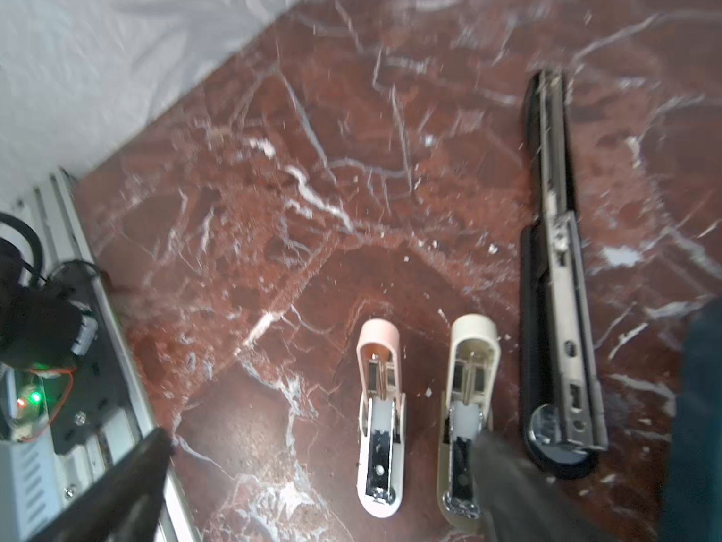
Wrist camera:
1. I'm curious how wide the stapler seen at [382, 401] is. Give it in inches.
~1.2 inches
2. What's the physical length of the stapler seen at [382, 401]? Give it in inches.
~4.6 inches
3. What distance separates the stapler seen at [382, 401] from the camera? Give it in inches.
~8.1 inches
